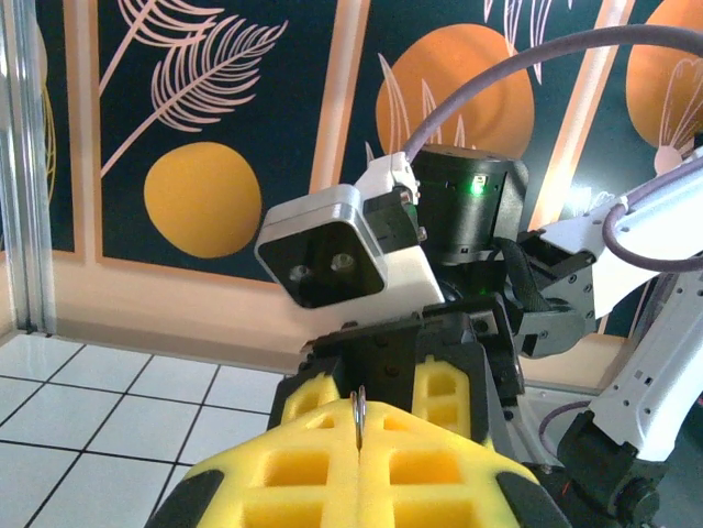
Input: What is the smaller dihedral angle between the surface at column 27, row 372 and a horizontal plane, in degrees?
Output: 0 degrees
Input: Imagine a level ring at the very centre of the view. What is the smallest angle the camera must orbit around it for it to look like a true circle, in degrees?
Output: 70 degrees
